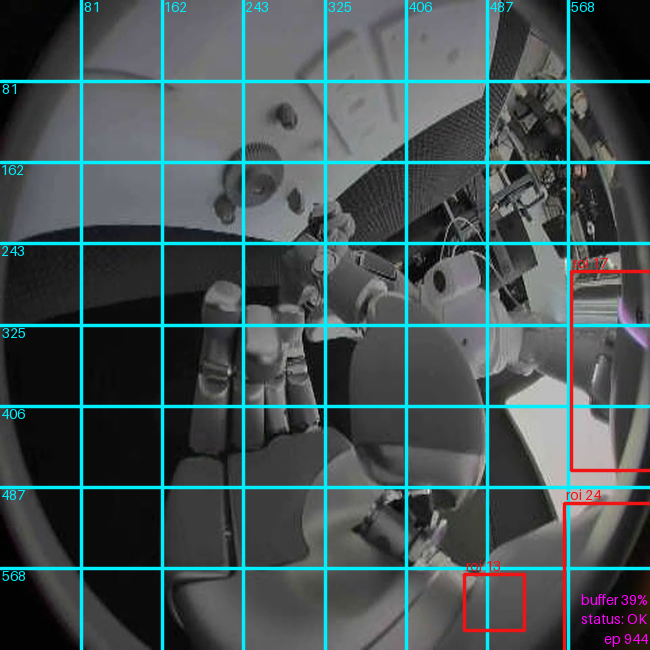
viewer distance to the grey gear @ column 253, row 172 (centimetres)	13.5
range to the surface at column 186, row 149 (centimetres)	9.3
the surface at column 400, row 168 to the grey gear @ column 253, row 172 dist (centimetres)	25.3
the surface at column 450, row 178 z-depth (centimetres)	33.6
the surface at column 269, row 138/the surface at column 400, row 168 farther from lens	surface at column 400, row 168
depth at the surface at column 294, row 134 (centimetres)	13.5
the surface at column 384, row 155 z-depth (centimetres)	20.8
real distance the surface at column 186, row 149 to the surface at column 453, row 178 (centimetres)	55.5
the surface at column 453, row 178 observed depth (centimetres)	34.0
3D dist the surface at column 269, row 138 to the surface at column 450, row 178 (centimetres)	46.1
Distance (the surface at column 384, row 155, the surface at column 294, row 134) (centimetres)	14.8
